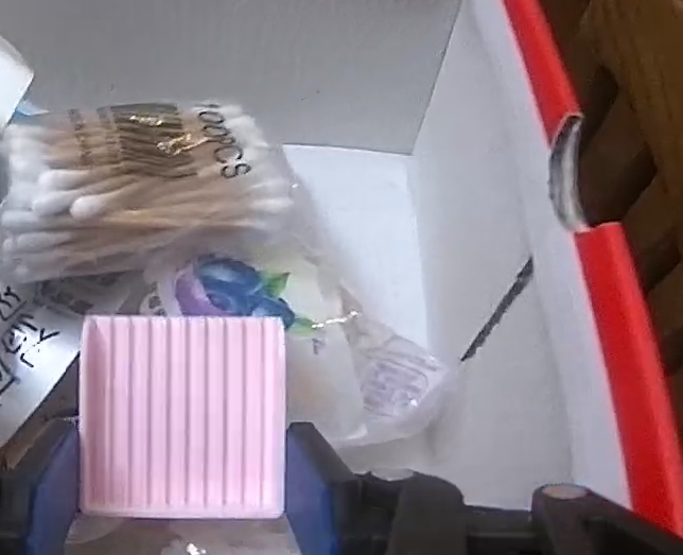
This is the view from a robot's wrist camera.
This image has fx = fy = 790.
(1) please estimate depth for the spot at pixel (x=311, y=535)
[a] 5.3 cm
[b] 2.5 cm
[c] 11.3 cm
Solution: c
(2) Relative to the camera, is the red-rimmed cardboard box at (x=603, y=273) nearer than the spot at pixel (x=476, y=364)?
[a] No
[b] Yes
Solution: b
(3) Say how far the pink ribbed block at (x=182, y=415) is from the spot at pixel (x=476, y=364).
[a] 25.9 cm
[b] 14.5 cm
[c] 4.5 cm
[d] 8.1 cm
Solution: d
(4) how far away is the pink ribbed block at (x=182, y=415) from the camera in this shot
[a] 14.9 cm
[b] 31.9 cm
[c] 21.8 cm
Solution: a
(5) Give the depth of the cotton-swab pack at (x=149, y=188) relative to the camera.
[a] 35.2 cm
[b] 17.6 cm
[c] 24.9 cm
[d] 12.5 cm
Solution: b
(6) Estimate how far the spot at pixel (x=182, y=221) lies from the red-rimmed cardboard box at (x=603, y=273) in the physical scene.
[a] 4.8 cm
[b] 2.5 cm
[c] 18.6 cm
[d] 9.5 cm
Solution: d
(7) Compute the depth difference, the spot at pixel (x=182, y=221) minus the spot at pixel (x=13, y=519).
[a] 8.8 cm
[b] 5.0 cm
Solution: a
